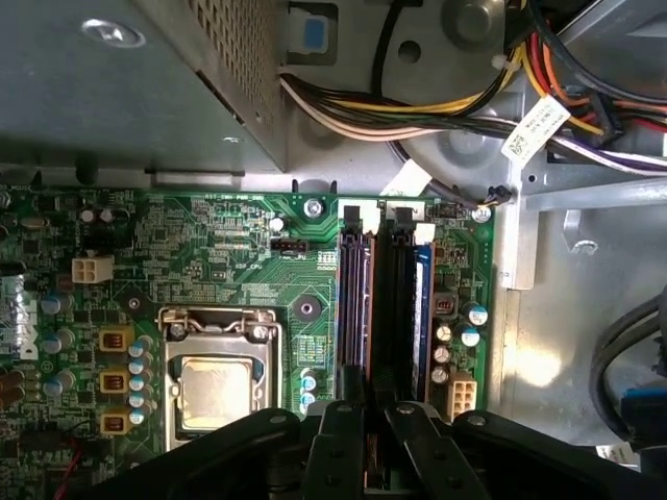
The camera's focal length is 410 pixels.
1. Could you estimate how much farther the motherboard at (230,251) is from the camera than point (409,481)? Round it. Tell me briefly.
Close to 9 cm.
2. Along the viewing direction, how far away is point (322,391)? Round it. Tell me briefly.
Depth: 18 cm.
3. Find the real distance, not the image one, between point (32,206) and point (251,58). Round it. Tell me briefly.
About 13 cm apart.
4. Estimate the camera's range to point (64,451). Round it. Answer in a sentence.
The camera is 18 cm from point (64,451).
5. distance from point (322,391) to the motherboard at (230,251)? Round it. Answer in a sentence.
That's roughly 7 cm.
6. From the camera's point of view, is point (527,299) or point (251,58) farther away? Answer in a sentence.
Point (527,299) is deeper.
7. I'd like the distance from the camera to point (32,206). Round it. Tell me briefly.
Roughly 17 cm.
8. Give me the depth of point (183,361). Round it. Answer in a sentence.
Point (183,361) sits about 18 cm away.
